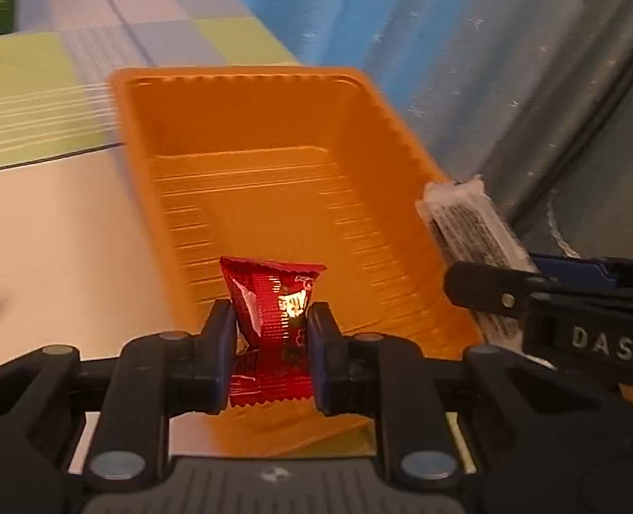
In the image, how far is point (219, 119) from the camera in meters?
0.386

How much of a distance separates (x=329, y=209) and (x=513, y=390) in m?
0.331

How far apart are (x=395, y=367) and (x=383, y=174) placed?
323mm

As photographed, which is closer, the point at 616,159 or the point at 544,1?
the point at 544,1

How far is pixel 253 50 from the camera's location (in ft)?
1.699

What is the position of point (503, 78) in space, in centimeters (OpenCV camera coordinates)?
(39.9, -36.1, 102.5)

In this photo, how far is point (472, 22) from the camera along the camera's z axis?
966 millimetres

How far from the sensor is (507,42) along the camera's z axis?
0.981m

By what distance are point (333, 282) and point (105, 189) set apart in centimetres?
17.1

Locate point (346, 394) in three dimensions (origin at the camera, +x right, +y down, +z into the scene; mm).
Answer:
(6, 27, 101)

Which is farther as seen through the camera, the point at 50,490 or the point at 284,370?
the point at 284,370

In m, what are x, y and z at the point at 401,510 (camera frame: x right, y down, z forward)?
(0.010, 0.030, 0.058)

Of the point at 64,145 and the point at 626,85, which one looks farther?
the point at 626,85

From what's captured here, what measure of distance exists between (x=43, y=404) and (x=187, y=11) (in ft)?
1.789

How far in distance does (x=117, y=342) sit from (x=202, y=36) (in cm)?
35.1

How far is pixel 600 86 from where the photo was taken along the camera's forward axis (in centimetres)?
107.7

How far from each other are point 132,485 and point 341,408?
2.01 inches

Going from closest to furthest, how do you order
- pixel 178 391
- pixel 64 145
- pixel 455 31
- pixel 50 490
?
pixel 50 490
pixel 178 391
pixel 64 145
pixel 455 31

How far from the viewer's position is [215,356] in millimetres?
105

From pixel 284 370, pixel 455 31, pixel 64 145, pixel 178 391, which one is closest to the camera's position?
pixel 178 391

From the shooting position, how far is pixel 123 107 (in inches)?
12.31

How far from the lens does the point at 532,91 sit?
3.293ft

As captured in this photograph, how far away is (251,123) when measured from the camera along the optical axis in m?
0.403
